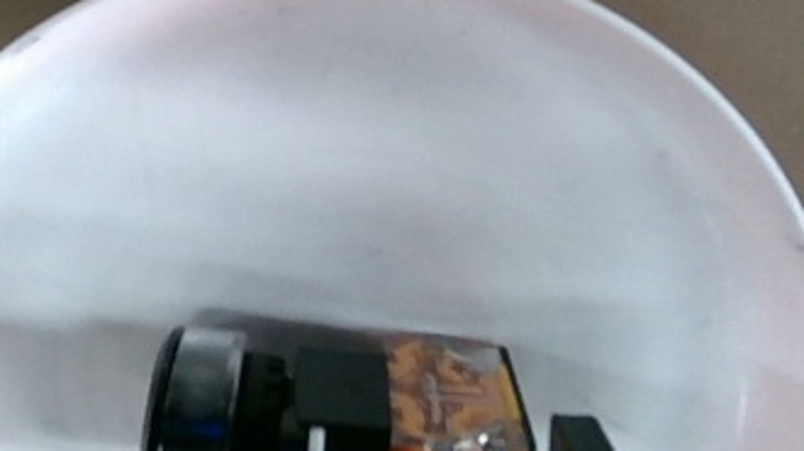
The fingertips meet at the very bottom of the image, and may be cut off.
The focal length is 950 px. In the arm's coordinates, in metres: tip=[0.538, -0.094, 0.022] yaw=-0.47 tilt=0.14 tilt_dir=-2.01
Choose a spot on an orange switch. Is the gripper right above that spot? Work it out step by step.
Orange switch: pixel (337, 449)
Going straight down, the gripper lands at: (279, 437)
Offset right in the image ≈ 0.009 m
Offset up in the image ≈ 0.001 m
Image right, in the arm's axes = (cos(yaw), sin(yaw)) = (cos(-0.47), sin(-0.47)) = (0.892, -0.453)
Image up, in the arm's axes = (-sin(yaw), cos(yaw)) = (0.453, 0.892)
Move = offset right × image right + offset up × image up = 0.009 × (0.892, -0.453) + 0.001 × (0.453, 0.892) = (0.008, -0.003) m
Goal = tip + move = (0.538, -0.094) + (0.008, -0.003) = (0.546, -0.097) m
Distance to move = √(0.008² + (-0.003)²) = 0.009 m
Lined up (within 0.02 m)? 0.009 < 0.02, so yes
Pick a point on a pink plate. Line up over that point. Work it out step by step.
Pink plate: pixel (337, 115)
Going straight down, the gripper lands at: (279, 437)
Offset right in the image ≈ 0.011 m
Offset up in the image ≈ 0.051 m
Image right, in the arm's axes = (cos(yaw), sin(yaw)) = (cos(-0.47), sin(-0.47)) = (0.892, -0.453)
Image up, in the arm's axes = (-sin(yaw), cos(yaw)) = (0.453, 0.892)
Move = offset right × image right + offset up × image up = 0.011 × (0.892, -0.453) + 0.051 × (0.453, 0.892) = (0.033, 0.041) m
Goal = tip + move = (0.538, -0.094) + (0.033, 0.041) = (0.571, -0.053) m
Distance to move = √(0.033² + 0.041²) = 0.053 m
Lined up to begin with (within 0.02 m)? 0.053 ≥ 0.02, so no
